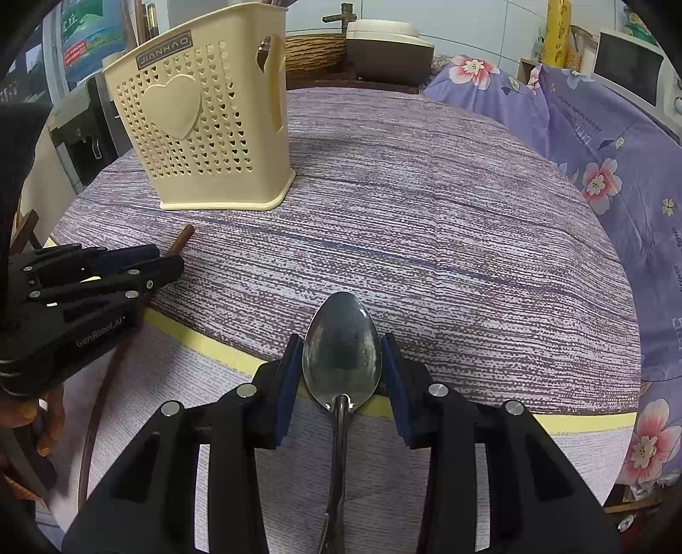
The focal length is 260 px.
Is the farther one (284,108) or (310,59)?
(310,59)

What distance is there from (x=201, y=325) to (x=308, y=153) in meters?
0.203

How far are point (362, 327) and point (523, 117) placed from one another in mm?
771

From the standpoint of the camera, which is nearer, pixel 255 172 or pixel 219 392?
pixel 219 392

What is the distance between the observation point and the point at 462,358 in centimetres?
12.0

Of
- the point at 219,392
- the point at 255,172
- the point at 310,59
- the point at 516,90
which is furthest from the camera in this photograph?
the point at 310,59

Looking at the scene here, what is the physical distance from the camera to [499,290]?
145 millimetres

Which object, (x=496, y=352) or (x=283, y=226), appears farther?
(x=283, y=226)

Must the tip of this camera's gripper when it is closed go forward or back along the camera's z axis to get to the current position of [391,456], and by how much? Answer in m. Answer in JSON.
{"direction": "back", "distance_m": 0.036}

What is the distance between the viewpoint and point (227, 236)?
0.179 metres

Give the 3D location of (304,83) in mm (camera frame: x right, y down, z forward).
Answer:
(-99, -516, 563)

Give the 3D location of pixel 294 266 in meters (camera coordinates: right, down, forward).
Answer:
(-0.029, -0.005, 0.160)

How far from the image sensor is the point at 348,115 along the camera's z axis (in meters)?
0.333

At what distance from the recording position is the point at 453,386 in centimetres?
11.1

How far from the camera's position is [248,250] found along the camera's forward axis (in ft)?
0.557

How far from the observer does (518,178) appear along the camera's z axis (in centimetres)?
23.4

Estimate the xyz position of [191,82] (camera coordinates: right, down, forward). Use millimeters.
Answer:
(-94, -120, 110)

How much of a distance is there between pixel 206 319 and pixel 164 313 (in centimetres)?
3.4

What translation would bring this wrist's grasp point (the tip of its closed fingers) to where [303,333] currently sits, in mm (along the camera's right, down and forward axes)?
(-21, -6, 4)

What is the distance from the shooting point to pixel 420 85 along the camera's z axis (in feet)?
1.777

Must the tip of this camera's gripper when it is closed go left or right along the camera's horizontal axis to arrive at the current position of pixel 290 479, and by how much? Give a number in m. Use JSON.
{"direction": "left", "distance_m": 0.023}

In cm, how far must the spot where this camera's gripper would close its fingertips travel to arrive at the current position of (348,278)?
4.3

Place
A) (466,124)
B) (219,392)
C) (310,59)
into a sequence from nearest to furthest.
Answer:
(219,392) → (466,124) → (310,59)

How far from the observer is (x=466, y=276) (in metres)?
0.153

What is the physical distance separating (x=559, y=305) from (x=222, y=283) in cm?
22.5

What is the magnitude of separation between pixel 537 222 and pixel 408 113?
270 millimetres

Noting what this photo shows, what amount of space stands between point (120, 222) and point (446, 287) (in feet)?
1.010
